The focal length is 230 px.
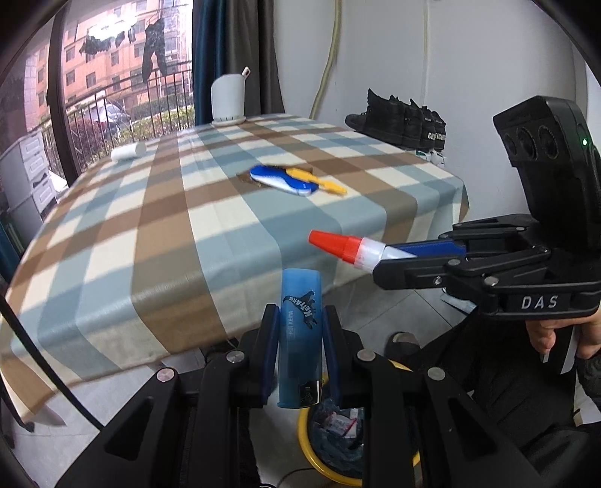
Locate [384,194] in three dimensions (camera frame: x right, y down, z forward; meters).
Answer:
(0.105, -0.076, 0.265)

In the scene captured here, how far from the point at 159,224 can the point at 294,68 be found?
1.443 metres

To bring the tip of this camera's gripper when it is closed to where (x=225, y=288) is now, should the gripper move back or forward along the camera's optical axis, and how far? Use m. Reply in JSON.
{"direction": "forward", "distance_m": 0.043}

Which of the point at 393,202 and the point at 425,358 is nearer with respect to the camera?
the point at 393,202

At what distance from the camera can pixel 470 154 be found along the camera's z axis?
775 mm

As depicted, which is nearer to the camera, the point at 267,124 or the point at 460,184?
the point at 460,184

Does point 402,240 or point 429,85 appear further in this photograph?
point 429,85

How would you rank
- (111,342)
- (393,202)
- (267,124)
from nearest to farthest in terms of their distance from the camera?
1. (111,342)
2. (393,202)
3. (267,124)

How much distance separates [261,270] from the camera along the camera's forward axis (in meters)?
0.184

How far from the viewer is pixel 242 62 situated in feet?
2.675

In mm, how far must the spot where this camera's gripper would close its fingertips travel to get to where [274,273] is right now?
68

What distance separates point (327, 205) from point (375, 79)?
1344mm

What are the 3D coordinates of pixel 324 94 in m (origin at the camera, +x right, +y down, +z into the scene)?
(0.172, -1.112, 1.307)

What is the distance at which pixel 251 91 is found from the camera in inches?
37.39

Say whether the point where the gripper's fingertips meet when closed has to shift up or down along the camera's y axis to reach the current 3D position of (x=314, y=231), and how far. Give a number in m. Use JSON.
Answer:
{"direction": "up", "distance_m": 0.051}

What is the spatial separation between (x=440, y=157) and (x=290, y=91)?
994 mm

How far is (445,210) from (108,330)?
449mm

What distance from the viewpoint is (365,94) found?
1.156m

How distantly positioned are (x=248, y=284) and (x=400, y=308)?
2.308ft

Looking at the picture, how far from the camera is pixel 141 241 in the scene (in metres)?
0.190

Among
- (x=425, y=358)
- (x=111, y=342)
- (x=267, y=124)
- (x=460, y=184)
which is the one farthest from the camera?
(x=267, y=124)

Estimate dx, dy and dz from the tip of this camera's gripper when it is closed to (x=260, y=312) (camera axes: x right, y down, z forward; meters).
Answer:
(-0.037, 0.019, 0.084)

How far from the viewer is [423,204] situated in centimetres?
26.4

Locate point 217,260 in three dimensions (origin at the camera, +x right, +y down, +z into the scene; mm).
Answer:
(-64, 3, 172)

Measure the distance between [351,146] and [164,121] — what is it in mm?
3135

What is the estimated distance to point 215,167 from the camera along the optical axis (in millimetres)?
336

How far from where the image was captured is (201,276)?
16.2 cm
